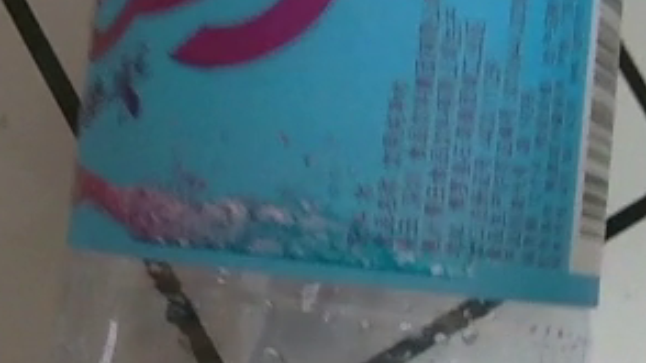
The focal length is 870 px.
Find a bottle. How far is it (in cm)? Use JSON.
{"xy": [339, 227], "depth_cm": 8.7}
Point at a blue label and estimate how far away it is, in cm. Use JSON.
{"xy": [352, 75], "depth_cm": 8.8}
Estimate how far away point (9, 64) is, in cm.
15.7
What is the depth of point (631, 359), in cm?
16.3
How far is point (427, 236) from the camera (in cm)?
8.8
